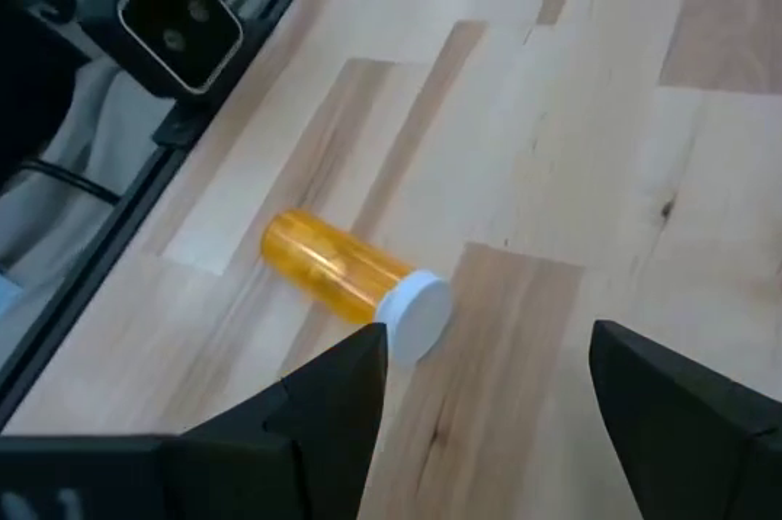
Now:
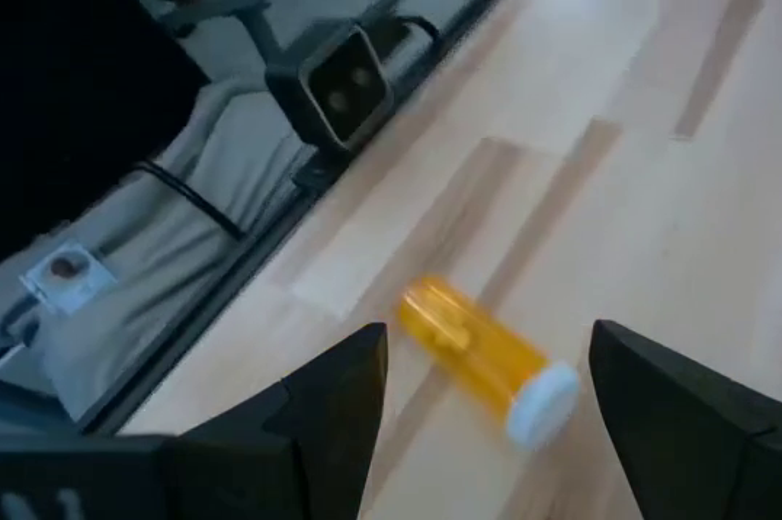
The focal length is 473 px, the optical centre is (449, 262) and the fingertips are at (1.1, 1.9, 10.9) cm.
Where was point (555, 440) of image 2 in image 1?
[434, 353]
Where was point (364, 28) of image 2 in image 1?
out of view
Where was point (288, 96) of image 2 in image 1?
[114, 43]
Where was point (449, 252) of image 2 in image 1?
[322, 181]
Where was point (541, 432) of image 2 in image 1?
[413, 345]
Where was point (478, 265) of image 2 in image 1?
[352, 190]
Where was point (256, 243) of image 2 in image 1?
[124, 214]
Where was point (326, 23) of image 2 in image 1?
out of view
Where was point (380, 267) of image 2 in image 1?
[255, 212]
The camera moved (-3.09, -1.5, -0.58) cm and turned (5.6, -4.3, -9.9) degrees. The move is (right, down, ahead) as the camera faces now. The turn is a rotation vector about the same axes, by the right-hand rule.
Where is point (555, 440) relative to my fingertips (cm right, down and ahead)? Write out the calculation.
Match in image 1: (434, 353)
Lens distortion: small
Without the rotation = (434, 353) rotated by (-5.6, 4.3, 9.9) degrees = (450, 401)
Parallax in x = 450 − 555 = -105 px
Pixels from centre = 450 − 449 = 1 px
Depth = (focal length × move right − pixels from centre × move ahead) / parallax = (473 × (-3.09) − 1 × (-0.58)) / (-105) = (-1461.57 − (-0.58)) / (-105) = -1460.99 / (-105) = 13.9 cm
Right of the camera = (x − centre x) × depth / focal length = (555 − 449) × 13.9 / 473 = 3.1 cm
Down from the camera = (y − centre y) × depth / focal length = (440 − 262) × 13.9 / 473 = 5.2 cm
From the fingertips = (right, down, depth) − fingertips = (3.1, 5.2, 13.9) − (1.1, 1.9, 10.9) = (2.0, 3.3, 3.0) cm
Is that point where the fingertips would close? no
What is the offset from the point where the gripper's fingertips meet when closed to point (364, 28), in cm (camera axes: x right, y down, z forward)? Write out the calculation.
Match in image 1: out of view, so can't triangulate
Estimated depth ≈ 22.5 cm
Right of the camera ≈ -4.1 cm
Down from the camera ≈ -11.3 cm
From the fingertips = (right, down, depth) − fingertips = (-4.1, -11.3, 22.5) − (1.1, 1.9, 10.9) = (-5.2, -13.2, 11.6) cm
Is that point where the fingertips would close? no
